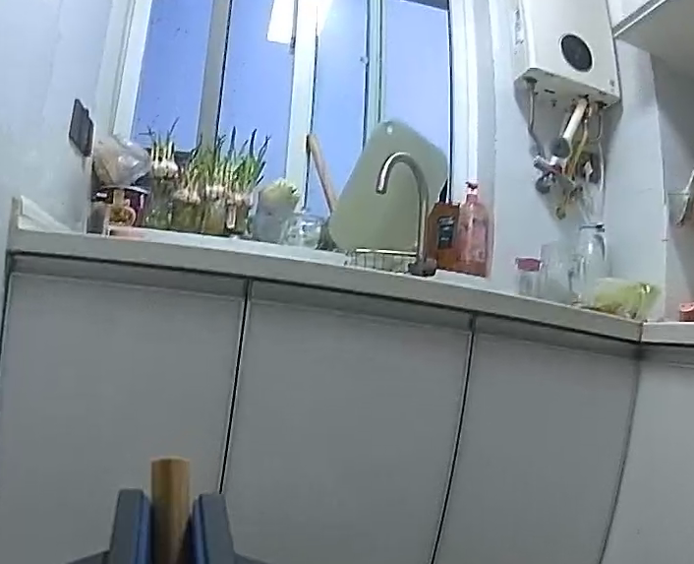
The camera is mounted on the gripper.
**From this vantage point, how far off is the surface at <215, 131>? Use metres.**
The depth at the surface at <215, 131> is 1.65 m.

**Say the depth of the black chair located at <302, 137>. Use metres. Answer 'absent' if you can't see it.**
absent

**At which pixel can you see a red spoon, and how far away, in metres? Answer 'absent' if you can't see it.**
absent

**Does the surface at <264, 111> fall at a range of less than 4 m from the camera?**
yes

